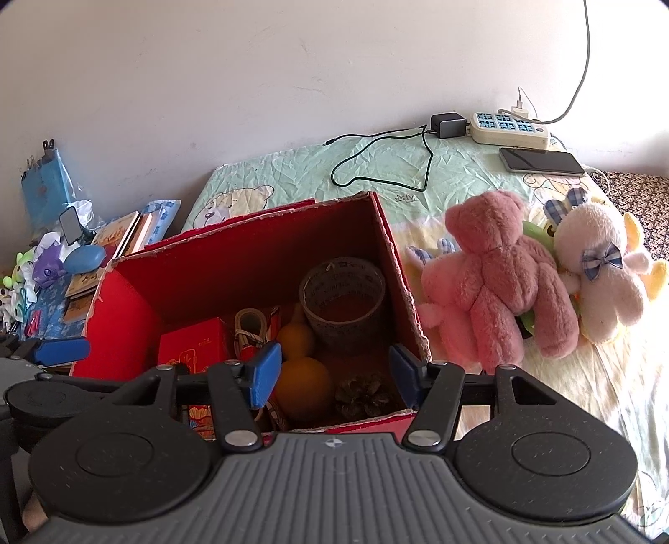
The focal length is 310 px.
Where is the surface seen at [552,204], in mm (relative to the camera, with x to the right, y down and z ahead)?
(234, -72, 273)

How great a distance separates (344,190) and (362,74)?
0.253m

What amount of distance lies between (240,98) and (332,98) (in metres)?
0.185

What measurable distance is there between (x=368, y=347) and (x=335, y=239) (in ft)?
0.349

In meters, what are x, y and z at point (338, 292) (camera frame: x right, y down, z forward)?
(0.001, 0.024, 0.338)

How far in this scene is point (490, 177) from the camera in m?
0.449

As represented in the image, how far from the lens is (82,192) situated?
619 millimetres

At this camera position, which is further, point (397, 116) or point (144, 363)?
point (397, 116)

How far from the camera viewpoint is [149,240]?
1.745 feet

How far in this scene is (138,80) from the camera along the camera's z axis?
470 mm

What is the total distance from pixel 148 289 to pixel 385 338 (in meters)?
0.267

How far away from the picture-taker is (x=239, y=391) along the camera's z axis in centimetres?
7.5

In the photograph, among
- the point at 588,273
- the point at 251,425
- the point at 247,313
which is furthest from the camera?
the point at 247,313

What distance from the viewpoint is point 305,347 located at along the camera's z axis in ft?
0.920

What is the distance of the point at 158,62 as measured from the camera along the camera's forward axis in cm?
45.1

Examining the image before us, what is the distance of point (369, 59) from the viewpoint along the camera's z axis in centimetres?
49.2

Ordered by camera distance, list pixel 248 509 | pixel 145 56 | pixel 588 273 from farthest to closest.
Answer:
1. pixel 145 56
2. pixel 588 273
3. pixel 248 509

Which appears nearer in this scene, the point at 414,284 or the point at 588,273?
the point at 588,273

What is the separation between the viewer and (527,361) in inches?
9.99

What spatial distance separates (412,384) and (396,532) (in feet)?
0.204

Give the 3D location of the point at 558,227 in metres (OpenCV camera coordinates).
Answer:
(0.207, -0.041, 0.236)

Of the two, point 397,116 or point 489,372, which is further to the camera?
point 397,116

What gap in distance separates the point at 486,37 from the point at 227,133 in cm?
57.6
